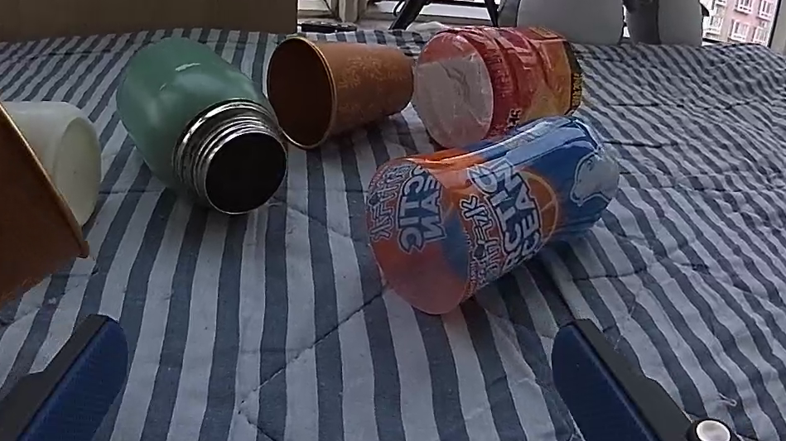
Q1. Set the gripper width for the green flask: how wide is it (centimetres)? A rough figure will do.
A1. 7 cm

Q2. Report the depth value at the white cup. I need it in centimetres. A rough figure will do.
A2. 22 cm

